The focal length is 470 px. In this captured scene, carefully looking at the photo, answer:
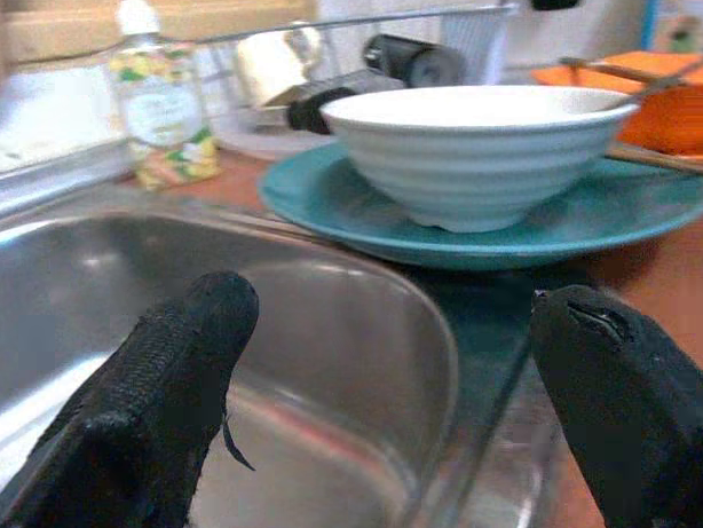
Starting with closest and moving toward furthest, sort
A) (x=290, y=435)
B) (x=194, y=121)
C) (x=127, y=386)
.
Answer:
(x=127, y=386)
(x=290, y=435)
(x=194, y=121)

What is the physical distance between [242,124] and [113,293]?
0.775 ft

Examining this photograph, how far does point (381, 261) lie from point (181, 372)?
18.9 cm

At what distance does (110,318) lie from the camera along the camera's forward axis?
0.40m

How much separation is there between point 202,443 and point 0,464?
14.76 inches

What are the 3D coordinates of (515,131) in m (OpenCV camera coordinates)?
(0.064, -0.052, 0.180)

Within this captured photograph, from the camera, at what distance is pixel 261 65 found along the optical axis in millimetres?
508

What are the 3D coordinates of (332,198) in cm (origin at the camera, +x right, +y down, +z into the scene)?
(-1.2, -4.0, 28.6)

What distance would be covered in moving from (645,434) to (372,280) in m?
0.19

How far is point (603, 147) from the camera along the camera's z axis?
0.21 meters

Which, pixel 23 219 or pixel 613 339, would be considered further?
pixel 23 219

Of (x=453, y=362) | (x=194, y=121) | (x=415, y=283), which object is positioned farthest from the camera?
(x=194, y=121)

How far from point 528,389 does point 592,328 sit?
0.09 meters

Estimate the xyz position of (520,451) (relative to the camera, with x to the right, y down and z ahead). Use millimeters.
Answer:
(52, 57, 140)

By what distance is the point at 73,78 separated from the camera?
45.2cm

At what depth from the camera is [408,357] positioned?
0.23 m

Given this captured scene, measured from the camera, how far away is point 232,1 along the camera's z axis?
61.7cm

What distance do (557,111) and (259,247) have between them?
0.21 m

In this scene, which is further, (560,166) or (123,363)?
(560,166)

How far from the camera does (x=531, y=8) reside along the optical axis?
701 millimetres

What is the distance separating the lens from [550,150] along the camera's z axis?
0.626ft

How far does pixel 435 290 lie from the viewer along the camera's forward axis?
0.727 ft

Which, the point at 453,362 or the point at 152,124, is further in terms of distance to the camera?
the point at 152,124
